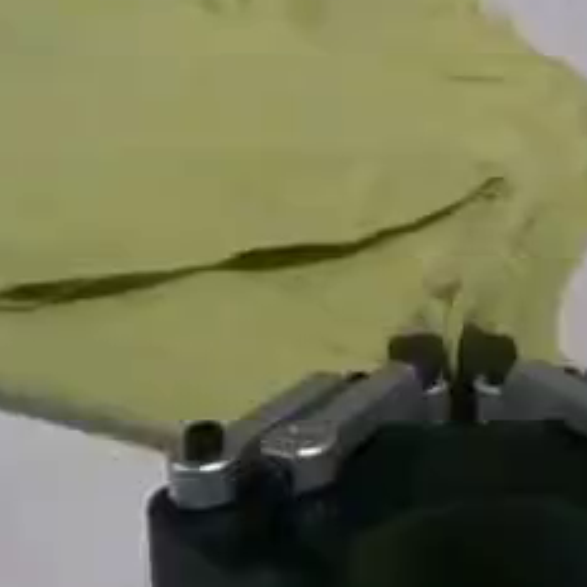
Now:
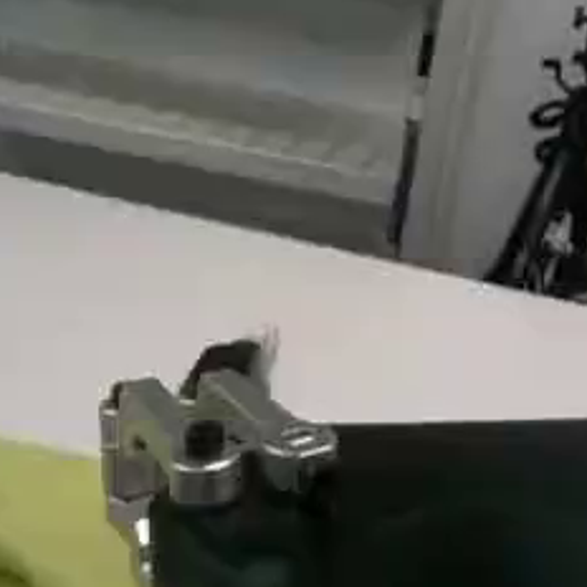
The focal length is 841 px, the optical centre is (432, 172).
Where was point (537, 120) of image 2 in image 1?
out of view
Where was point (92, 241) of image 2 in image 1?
out of view
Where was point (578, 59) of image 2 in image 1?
out of view
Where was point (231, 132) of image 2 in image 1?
out of view
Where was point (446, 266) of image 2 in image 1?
hidden
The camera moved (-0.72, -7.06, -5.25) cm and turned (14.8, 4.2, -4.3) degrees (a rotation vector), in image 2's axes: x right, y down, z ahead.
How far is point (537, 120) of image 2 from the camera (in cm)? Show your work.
Same point in image 1: out of view, so can't triangulate
Estimated depth ≈ 139.5 cm
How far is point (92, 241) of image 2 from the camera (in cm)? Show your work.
Same point in image 1: out of view, so can't triangulate
Estimated depth ≈ 61.8 cm
